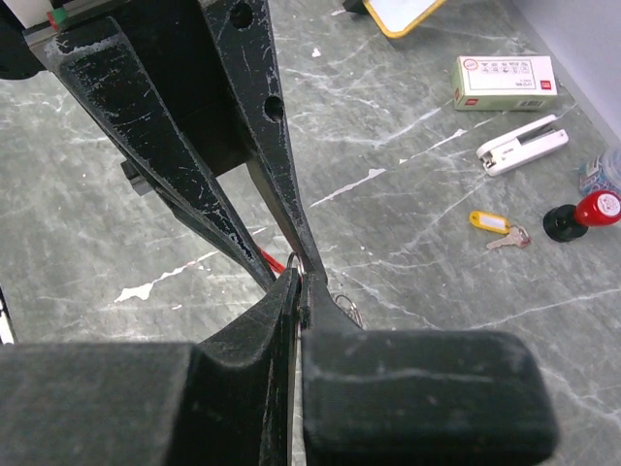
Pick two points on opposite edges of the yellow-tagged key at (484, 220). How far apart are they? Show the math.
True size ≈ 4.6 cm
Endpoints: (470, 217), (510, 227)
Apparent size = √((510 − 470)² + (227 − 217)²) = 41 px
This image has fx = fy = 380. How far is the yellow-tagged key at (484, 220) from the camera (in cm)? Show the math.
Depth = focal length × true size ÷ apparent size = 380 × 4.6 ÷ 41 = 42.6 cm
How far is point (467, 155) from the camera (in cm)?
46.0
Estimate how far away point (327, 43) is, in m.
0.492
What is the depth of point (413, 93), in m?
0.478
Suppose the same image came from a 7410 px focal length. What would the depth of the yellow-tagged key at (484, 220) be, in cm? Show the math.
Depth = focal length × true size ÷ apparent size = 7410 × 4.6 ÷ 41 = 831.4 cm
